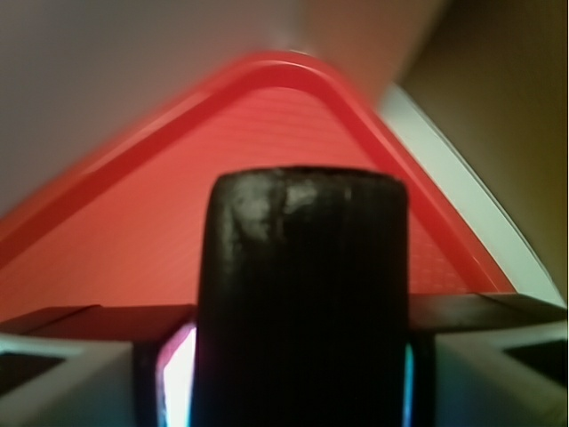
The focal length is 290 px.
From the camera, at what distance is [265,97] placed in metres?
0.206

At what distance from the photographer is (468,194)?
0.203 metres

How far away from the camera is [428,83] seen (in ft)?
0.623

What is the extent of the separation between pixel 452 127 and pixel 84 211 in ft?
0.845

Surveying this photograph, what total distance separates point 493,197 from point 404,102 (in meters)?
0.094

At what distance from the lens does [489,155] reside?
18.4cm

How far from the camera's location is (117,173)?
0.624ft

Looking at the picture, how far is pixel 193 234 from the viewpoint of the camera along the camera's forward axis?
0.190 meters

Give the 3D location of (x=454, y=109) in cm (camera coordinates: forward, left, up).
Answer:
(18.6, -12.2, 7.1)

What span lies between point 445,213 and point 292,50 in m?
0.147

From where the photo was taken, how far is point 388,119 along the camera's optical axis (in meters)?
0.210

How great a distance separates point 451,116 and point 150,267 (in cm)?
22.3

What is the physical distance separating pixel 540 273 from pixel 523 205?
56mm

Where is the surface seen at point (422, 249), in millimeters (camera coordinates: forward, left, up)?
(192, -102, -21)

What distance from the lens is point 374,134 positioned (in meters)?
0.186

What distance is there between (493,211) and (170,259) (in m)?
0.227

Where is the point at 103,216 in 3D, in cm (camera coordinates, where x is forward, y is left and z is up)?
(19.0, 11.0, 0.1)

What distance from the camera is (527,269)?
7.62 inches
